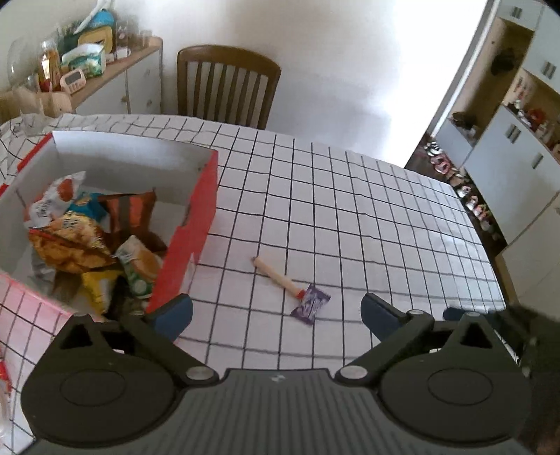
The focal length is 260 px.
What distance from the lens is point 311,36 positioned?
801mm

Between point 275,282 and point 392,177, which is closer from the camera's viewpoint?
point 275,282

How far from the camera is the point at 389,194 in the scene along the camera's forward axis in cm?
47.1

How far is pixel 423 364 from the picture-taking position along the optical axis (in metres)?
0.057

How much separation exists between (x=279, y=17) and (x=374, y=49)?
39.5 centimetres

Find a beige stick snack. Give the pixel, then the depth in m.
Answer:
(275, 275), 0.310 m

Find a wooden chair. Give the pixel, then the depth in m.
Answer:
[228, 88], 0.956 m

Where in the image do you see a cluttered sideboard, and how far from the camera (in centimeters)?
(81, 70), 45.8 centimeters

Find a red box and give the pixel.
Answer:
(201, 207)

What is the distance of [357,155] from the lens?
52.8 cm

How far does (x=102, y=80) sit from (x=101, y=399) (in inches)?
32.55

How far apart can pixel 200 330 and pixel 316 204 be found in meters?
0.257

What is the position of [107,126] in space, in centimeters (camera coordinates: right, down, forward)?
(-34.5, -21.8, 42.2)

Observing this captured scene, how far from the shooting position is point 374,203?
1.452ft

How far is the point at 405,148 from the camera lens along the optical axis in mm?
1189

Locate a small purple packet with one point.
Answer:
(310, 303)

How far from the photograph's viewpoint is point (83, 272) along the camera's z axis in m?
0.211

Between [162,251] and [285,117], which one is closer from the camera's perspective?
[162,251]

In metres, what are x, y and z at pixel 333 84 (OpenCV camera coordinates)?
(0.239, -0.627, 0.962)

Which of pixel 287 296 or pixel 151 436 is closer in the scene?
pixel 151 436

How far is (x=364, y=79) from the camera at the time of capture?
93.0cm

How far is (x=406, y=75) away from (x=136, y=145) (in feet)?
3.624
